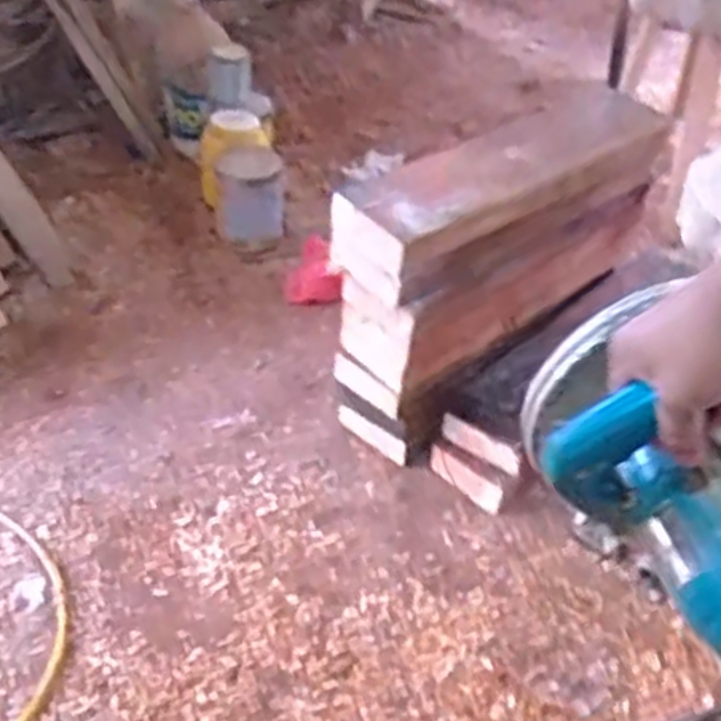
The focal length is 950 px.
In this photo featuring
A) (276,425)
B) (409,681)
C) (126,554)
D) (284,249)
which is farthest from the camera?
(284,249)

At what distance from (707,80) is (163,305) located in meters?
1.387

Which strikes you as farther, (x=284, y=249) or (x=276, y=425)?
(x=284, y=249)

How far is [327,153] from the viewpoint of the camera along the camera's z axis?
2606 mm

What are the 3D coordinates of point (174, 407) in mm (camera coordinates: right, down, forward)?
(-363, 92, 1873)

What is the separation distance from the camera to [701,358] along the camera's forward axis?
0.524m

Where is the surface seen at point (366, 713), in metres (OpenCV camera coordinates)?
(0.008, 0.512, 1.364)

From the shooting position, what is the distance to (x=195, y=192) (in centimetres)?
248.5

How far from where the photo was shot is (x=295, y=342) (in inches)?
79.05

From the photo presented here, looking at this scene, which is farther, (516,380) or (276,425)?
(276,425)

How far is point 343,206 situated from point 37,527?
0.764m

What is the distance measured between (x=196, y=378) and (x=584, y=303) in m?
0.799

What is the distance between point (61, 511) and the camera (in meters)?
1.675

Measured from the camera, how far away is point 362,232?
1462mm

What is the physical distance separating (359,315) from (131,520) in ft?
1.758

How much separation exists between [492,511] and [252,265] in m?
0.882

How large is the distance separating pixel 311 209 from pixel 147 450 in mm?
852

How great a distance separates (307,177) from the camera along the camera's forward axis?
8.137 ft

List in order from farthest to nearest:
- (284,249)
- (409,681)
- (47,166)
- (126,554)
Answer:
(47,166) → (284,249) → (126,554) → (409,681)

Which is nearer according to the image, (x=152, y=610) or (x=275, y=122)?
(x=152, y=610)

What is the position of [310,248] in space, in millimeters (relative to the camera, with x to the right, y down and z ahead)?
(-118, -265, 2256)

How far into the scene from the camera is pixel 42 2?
2.546 metres

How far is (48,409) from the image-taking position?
186.1 centimetres
